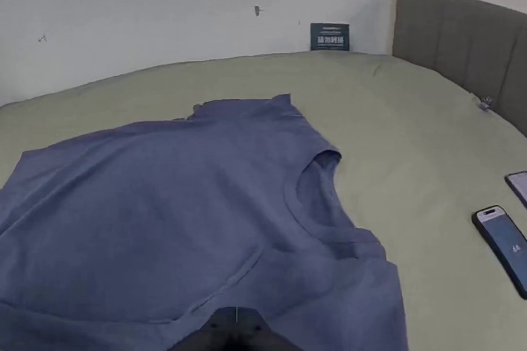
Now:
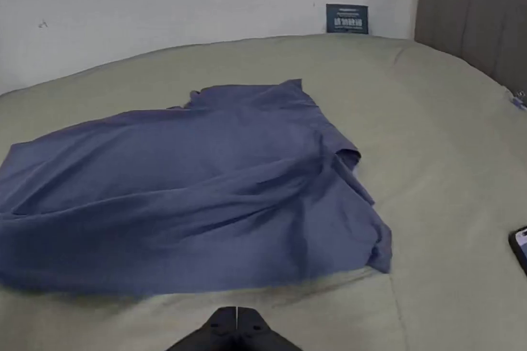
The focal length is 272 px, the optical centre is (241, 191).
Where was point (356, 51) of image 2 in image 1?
[339, 66]
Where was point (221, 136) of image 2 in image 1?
[222, 144]
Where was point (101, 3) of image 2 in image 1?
[100, 20]
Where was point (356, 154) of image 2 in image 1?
[337, 155]
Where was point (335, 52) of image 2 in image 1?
[320, 68]
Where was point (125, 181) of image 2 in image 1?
[140, 182]
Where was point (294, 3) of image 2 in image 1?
[281, 23]
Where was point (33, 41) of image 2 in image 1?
[32, 55]
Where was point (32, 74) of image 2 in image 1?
[30, 87]
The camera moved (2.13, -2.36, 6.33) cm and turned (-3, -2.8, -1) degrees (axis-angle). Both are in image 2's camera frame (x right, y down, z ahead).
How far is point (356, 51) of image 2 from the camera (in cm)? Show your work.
Same point in image 1: (339, 66)
Lens distortion: too large to triangulate
Estimated depth ≈ 68.7 cm
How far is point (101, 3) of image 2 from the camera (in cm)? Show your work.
Same point in image 1: (100, 20)
Lens distortion: too large to triangulate
Estimated depth ≈ 82.3 cm
